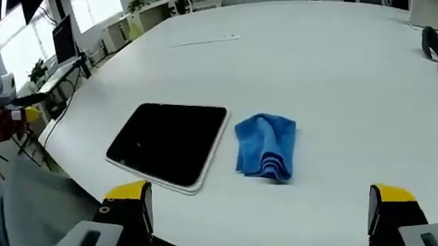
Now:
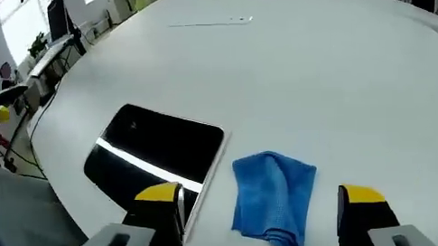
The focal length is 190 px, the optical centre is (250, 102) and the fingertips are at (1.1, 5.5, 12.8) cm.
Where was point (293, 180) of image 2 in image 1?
[279, 131]
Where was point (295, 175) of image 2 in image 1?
[280, 127]
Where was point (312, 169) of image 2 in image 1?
[292, 123]
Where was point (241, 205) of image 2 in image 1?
[242, 154]
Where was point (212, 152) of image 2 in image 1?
[217, 126]
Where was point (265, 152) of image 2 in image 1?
[257, 114]
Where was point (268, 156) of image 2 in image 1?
[259, 117]
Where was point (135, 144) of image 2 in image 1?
[152, 130]
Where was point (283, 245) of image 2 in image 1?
[275, 174]
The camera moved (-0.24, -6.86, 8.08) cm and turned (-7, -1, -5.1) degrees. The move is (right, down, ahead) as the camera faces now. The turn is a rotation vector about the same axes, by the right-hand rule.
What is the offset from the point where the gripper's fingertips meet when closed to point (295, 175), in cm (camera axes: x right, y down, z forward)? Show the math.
In image 1: (280, 127)
Lens distortion: small
Without the rotation = (280, 127) rotated by (7, 1, 5.1) degrees = (282, 106)
Shift in y = 106 - 175 = -69 px
Pixels from centre = 106 - 102 = 4 px
Depth = (focal length · move down - pixels from centre · move ahead) / shift = (190 · (-6.86) - 4 · 8.08) / (-69) = (-1303.4 - 32.32) / (-69) = -1335.72 / (-69) = 19.4 cm
Right of the camera ≈ 4.9 cm
Down from the camera ≈ 8.0 cm
Offset = (right, down, depth) - fingertips = (4.9, 8.0, 19.4) - (1.1, 5.5, 12.8) = (3.8, 2.5, 6.6) cm
Between the fingers? no
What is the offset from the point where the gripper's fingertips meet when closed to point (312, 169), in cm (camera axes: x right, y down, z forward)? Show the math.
In image 1: (292, 123)
Lens distortion: too large to triangulate
Depth by eye ≈ 18.8 cm
Right of the camera ≈ 6.6 cm
Down from the camera ≈ 7.2 cm
Offset = (right, down, depth) - fingertips = (6.6, 7.2, 18.8) - (1.1, 5.5, 12.8) = (5.5, 1.7, 6.0) cm
Between the fingers? no
